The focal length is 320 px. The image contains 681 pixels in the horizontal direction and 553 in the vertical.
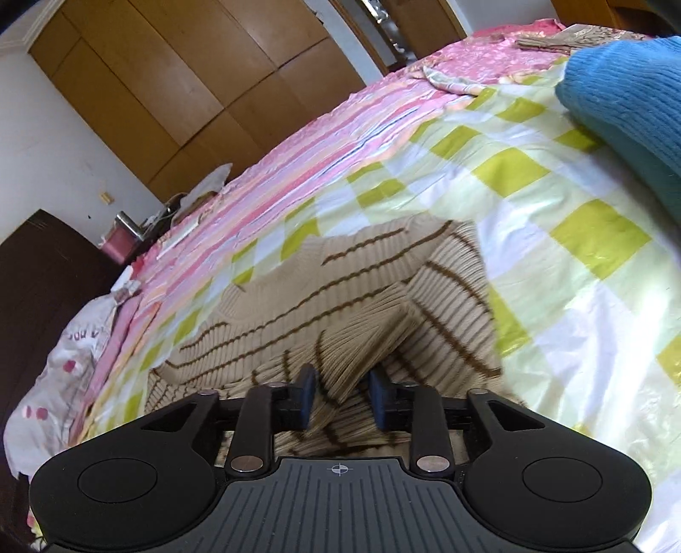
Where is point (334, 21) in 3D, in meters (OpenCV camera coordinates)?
(-0.050, -1.999, 1.688)

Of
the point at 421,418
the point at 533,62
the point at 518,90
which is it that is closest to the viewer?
the point at 421,418

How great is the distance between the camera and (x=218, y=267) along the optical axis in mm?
532

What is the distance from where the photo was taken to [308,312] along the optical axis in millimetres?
272

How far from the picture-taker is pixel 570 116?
0.809ft

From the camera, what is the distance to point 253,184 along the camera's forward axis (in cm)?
79.7

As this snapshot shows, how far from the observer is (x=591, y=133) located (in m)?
0.21

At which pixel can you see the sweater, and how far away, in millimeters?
(341, 298), 257 millimeters

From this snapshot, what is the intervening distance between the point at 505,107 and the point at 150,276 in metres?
1.07

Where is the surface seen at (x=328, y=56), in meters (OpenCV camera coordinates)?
(-0.083, -1.550, 1.650)

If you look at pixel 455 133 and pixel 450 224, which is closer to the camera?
pixel 450 224

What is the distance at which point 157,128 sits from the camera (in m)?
1.72

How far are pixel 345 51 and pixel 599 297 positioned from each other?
7.405 ft

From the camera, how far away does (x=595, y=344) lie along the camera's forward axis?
4.95 inches

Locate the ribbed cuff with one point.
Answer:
(362, 349)

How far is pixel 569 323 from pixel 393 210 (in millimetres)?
211

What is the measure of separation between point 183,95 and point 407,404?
2.31 meters

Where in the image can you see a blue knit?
[630,94]

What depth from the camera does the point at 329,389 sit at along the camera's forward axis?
140mm

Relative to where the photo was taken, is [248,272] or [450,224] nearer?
[450,224]
